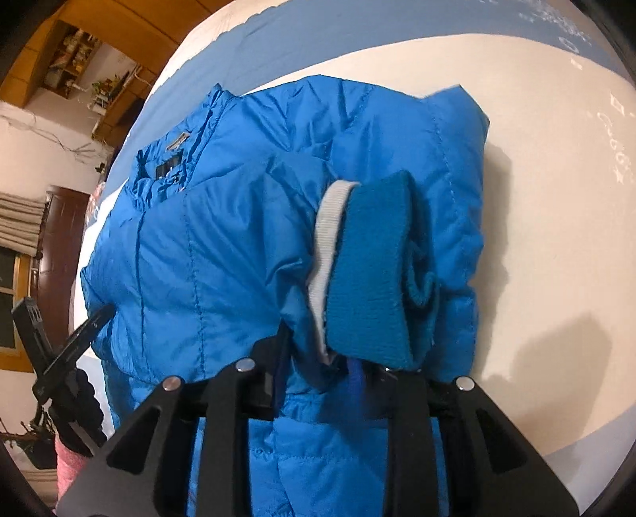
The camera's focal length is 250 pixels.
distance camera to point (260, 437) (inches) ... 4
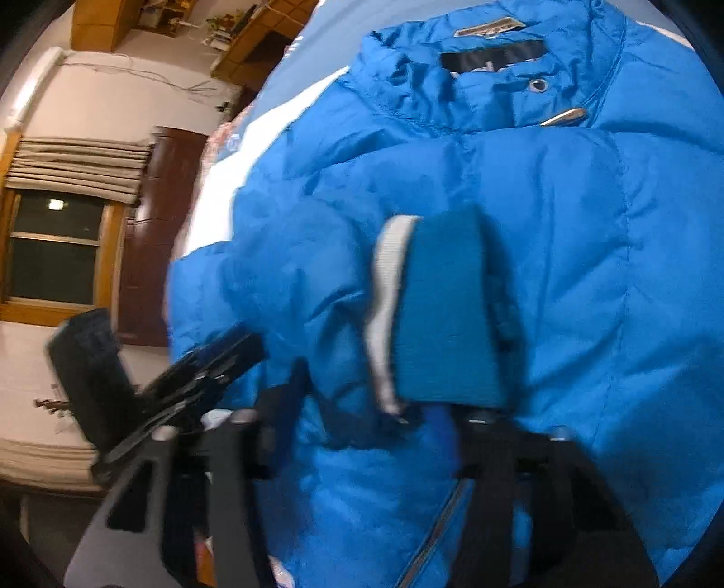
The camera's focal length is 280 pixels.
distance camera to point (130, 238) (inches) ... 64
